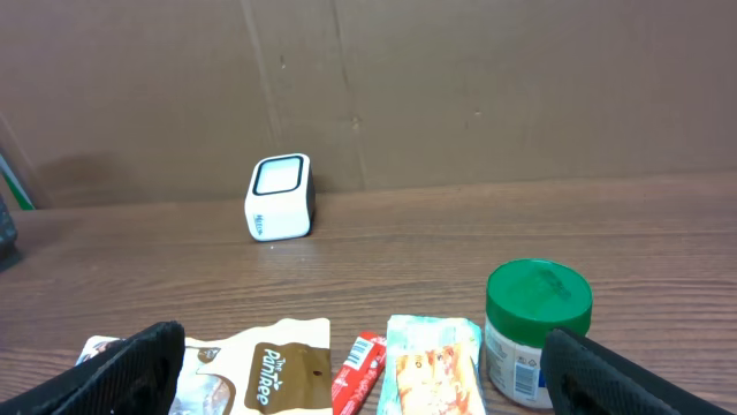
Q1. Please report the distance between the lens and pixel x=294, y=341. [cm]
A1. That's 33.4 cm.

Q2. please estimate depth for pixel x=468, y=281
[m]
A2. Approximately 0.396 m.

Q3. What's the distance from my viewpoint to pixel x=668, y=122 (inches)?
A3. The depth is 20.3 in.

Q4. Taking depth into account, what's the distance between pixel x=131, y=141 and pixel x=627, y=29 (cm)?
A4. Looks like 83.9 cm.

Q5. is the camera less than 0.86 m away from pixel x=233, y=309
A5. Yes

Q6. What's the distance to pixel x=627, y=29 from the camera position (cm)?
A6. I'd say 47.7 cm.

